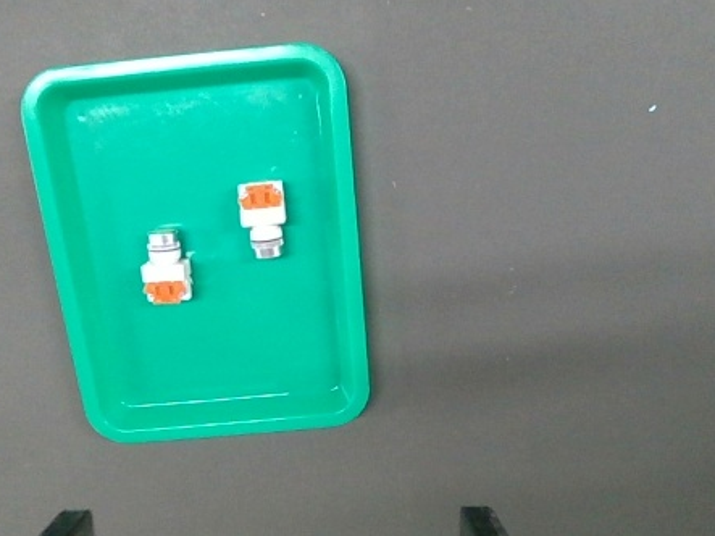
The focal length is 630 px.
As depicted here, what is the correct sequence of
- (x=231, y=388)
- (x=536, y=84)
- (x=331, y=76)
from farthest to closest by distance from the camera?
(x=231, y=388)
(x=536, y=84)
(x=331, y=76)

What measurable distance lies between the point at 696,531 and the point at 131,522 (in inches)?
23.07

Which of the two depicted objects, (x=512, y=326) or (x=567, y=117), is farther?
(x=512, y=326)

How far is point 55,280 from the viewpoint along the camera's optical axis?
0.554 m

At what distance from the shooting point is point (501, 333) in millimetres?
590

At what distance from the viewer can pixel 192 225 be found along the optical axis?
0.550 metres

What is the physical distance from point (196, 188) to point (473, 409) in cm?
33.2

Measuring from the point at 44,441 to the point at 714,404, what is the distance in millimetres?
657

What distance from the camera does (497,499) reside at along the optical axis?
2.062 feet

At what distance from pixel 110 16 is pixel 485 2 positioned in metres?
0.304

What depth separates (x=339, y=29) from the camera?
525 millimetres

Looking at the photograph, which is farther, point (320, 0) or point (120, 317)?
point (120, 317)

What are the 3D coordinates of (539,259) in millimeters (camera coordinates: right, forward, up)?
(163, 576, 7)

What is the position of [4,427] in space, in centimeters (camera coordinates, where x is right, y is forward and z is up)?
(-34.7, 58.1, -15.5)

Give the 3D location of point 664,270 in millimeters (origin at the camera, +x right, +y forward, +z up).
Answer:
(278, 585, -3)

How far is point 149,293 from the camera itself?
1.749 ft

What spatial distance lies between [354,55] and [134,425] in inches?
15.08

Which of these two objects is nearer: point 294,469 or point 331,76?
point 331,76

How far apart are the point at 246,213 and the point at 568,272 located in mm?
295

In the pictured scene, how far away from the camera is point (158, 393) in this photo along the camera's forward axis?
58.1 centimetres

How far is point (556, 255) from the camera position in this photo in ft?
1.893

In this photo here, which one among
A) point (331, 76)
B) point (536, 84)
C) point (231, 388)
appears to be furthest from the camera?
point (231, 388)

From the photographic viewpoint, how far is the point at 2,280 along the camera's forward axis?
551 millimetres
